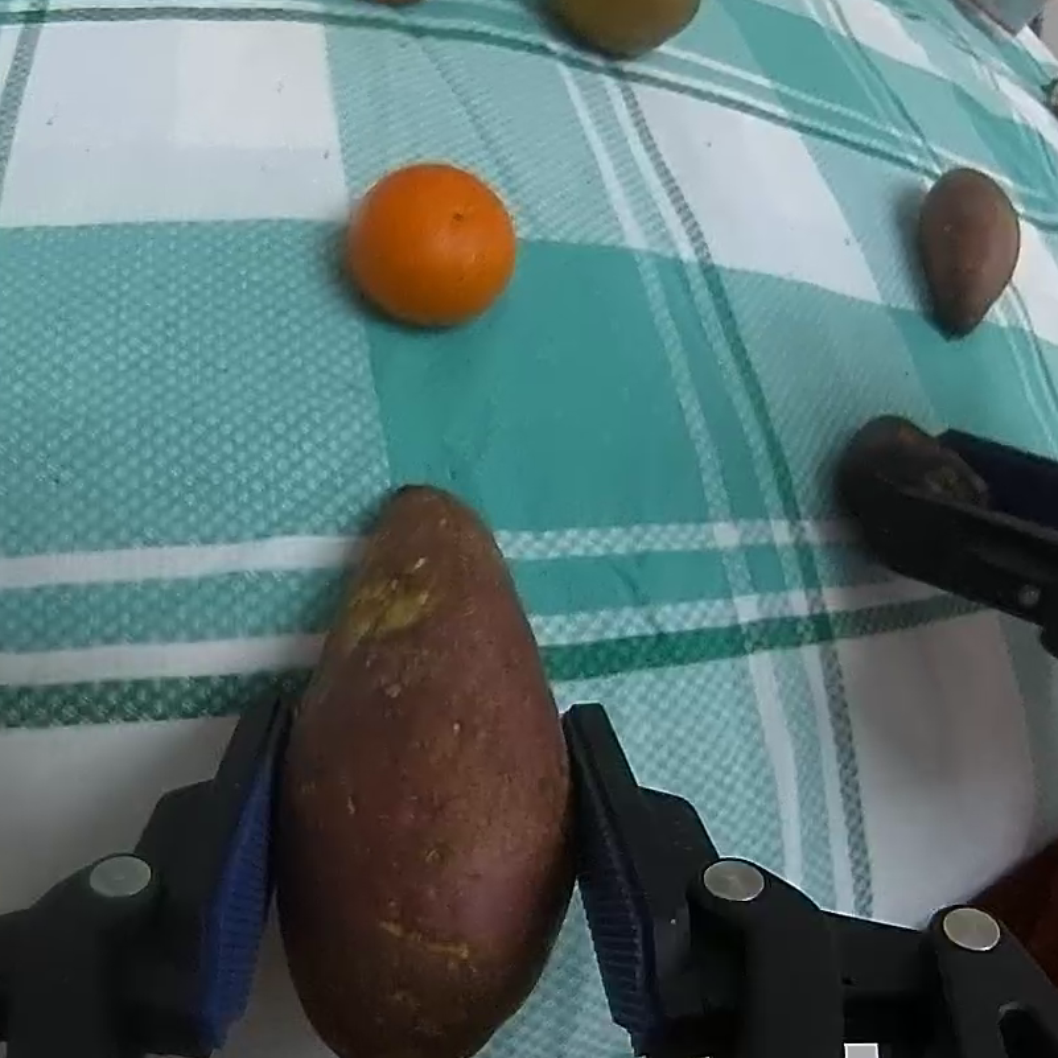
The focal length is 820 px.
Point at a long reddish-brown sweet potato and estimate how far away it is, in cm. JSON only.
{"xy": [425, 791], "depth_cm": 9.2}
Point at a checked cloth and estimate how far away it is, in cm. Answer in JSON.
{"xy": [168, 382], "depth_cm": 14.1}
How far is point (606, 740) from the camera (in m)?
0.110
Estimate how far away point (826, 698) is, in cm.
15.5
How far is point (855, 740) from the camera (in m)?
0.153
